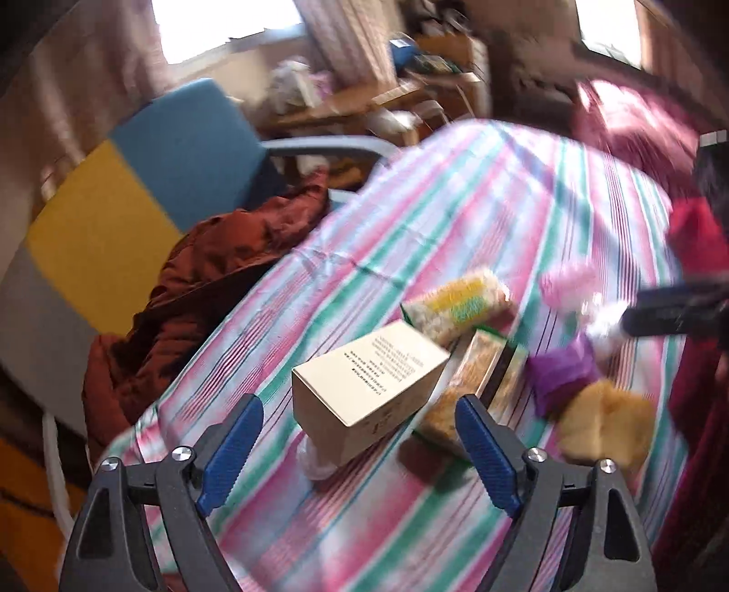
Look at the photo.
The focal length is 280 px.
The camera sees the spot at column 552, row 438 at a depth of 17.0 cm.
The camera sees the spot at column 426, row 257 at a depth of 31.1 cm.
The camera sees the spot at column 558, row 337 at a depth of 21.6 cm.
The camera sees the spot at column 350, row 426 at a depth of 13.9 cm.
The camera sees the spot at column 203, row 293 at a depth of 37.8 cm.
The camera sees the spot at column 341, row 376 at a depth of 16.5 cm.
